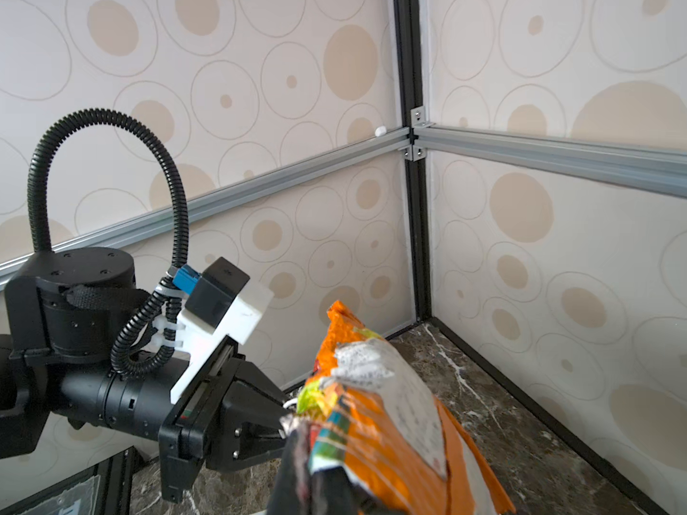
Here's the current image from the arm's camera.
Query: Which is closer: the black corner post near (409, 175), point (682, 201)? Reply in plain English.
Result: Pretty sure it's point (682, 201).
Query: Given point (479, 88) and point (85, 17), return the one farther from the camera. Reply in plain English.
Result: point (479, 88)
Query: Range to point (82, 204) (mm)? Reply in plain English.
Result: Point (82, 204) sits about 443 mm away.
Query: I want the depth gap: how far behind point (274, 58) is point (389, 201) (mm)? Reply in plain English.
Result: Roughly 205 mm farther from the camera.
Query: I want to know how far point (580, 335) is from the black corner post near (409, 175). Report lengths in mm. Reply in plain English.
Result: Somewhere around 380 mm.
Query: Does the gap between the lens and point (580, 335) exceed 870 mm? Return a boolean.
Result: False
